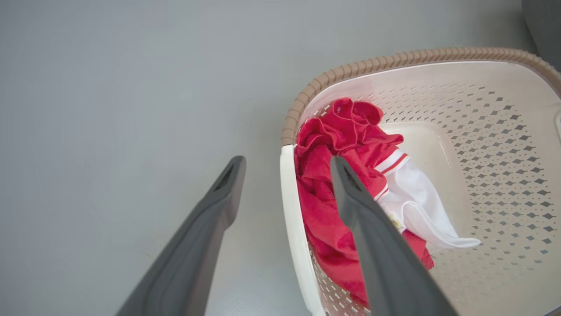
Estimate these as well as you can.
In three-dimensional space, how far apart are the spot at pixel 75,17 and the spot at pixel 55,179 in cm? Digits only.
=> 32.4
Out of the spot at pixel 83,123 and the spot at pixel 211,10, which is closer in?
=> spot at pixel 83,123
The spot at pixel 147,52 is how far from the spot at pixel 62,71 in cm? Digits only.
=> 16.4
